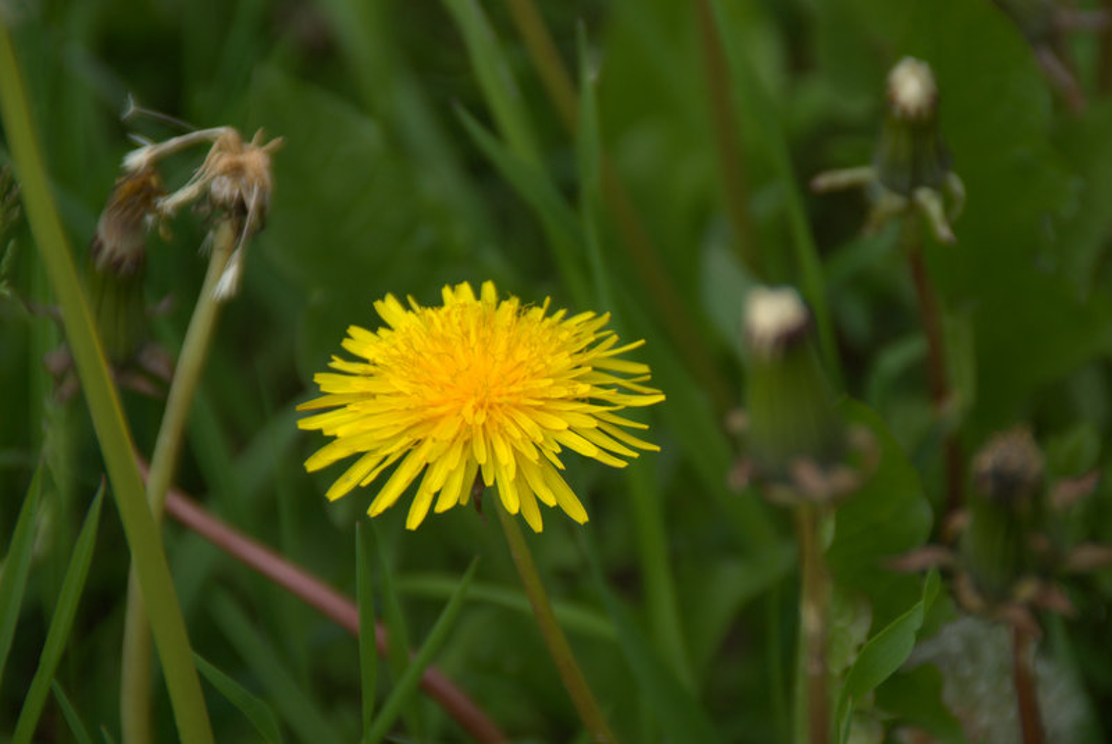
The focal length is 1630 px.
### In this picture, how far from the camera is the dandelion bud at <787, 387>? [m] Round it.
~0.17 meters

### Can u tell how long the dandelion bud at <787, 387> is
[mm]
~18 millimeters

